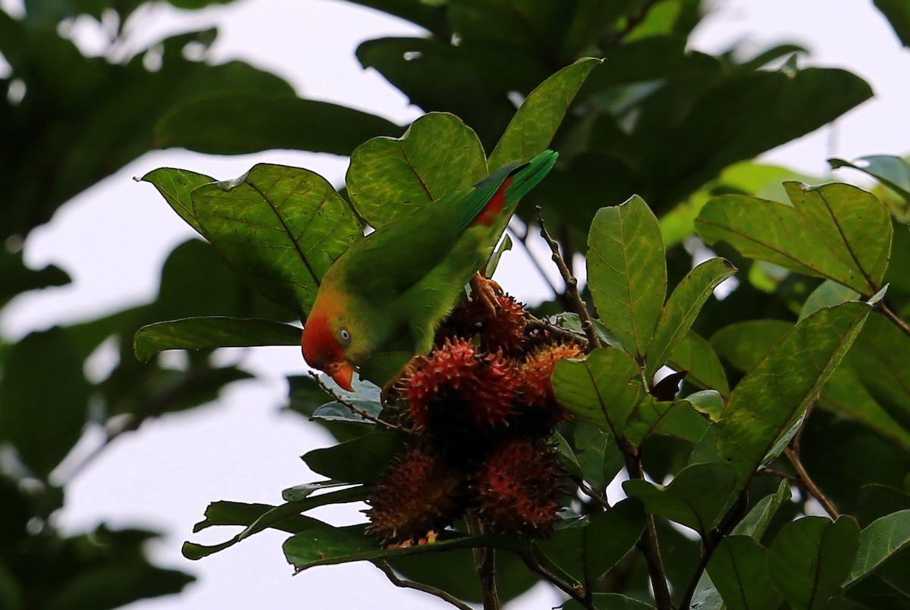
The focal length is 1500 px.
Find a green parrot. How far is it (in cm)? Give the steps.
Location: (411, 272)
Endpoints: (308, 363), (553, 151)
Apparent size = sqrt((553 - 308)**2 + (363 - 151)**2) = 324 px
Real size ~ 14.2 cm
Depth = focal length * real size / apparent size = 1500 * 14.2 / 324 = 65.7 cm
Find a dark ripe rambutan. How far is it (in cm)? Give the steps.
Location: (459, 389)
Endpoints: (403, 391), (515, 388)
Apparent size = sqrt((515 - 403)**2 + (391 - 388)**2) = 112 px
Real size ~ 3.9 cm
Depth = focal length * real size / apparent size = 1500 * 3.9 / 112 = 52.2 cm
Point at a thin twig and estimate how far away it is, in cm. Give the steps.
Location: (569, 286)
Endpoints: (537, 208), (595, 347)
Apparent size = sqrt((595 - 537)**2 + (347 - 208)**2) = 151 px
Real size ~ 5.3 cm
Depth = focal length * real size / apparent size = 1500 * 5.3 / 151 = 52.6 cm
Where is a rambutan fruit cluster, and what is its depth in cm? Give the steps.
Location: (478, 428)
Endpoints: (445, 527), (518, 303)
Apparent size = sqrt((518 - 445)**2 + (527 - 303)**2) = 236 px
Real size ~ 8.3 cm
Depth = focal length * real size / apparent size = 1500 * 8.3 / 236 = 52.8 cm
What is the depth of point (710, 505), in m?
0.517
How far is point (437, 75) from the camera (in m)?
0.829
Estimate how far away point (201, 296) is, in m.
1.018
